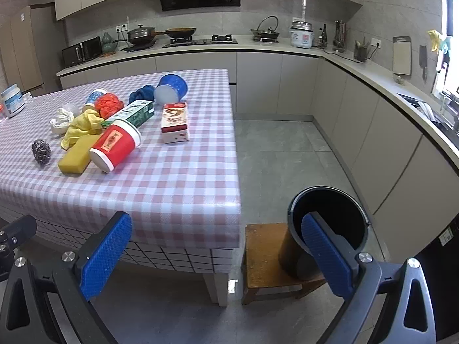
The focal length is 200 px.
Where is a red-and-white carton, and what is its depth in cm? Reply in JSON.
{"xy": [175, 122], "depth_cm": 35.8}
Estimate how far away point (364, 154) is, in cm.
112.3
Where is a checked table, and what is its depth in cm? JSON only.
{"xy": [178, 188], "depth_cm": 27.9}
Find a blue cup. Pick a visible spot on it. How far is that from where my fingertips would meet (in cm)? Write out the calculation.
Where the fingertips would meet: pixel (216, 209), depth ≈ 12.9 cm
Blue cup: pixel (171, 89), depth ≈ 44.9 cm
Ahead = object depth - fingertip depth = 44.9 - 12.9 = 32.0 cm
Right of the fingertips ≈ -10.4 cm
Down from the fingertips ≈ -18.9 cm
Distance = sqrt(ahead^2 + right^2 + down^2) = sqrt(32.0^2 + (-10.4)^2 + (-18.9)^2) = 38.6 cm
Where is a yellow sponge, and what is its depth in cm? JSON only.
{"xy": [78, 155], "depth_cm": 31.5}
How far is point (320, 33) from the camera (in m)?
1.815
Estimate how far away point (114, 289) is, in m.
0.831
